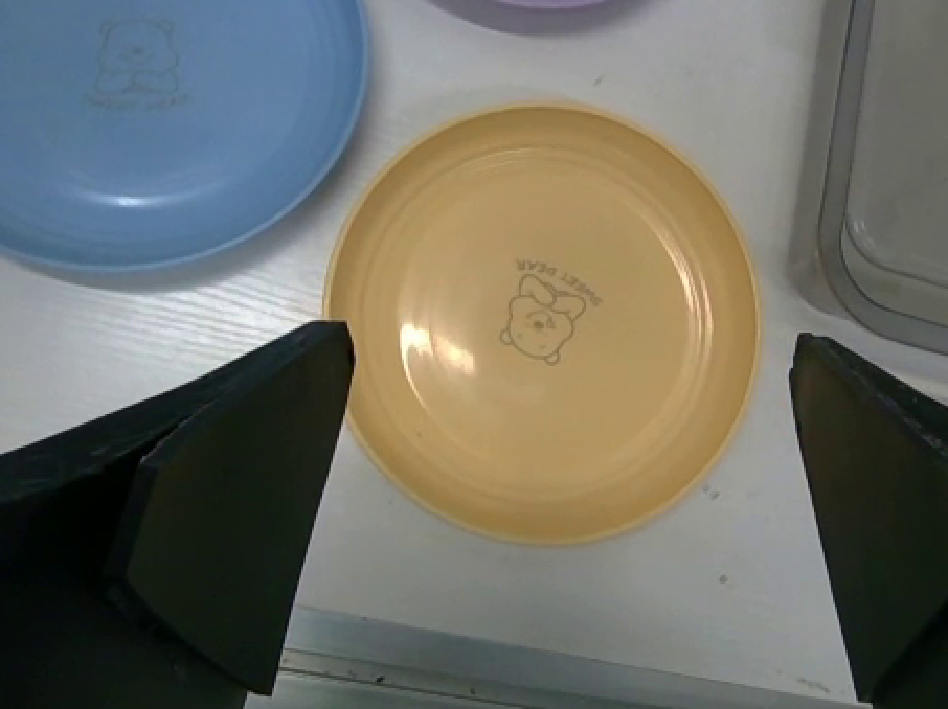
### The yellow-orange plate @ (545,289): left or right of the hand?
left

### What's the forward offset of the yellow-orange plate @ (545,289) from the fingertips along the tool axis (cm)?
15.1 cm

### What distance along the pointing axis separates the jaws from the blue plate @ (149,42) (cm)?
22.1 cm

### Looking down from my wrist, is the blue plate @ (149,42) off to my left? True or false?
true

